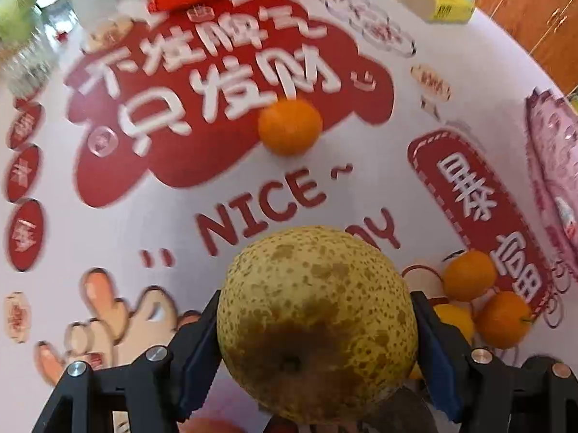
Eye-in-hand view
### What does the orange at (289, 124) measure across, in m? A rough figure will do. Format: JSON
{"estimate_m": 0.05}

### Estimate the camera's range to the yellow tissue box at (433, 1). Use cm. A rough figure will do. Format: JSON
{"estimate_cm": 34}

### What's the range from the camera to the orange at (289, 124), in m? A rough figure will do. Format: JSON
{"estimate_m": 0.20}

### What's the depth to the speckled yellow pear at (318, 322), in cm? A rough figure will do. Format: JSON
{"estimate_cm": 7}

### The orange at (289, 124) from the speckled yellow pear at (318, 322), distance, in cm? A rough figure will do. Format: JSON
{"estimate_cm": 16}

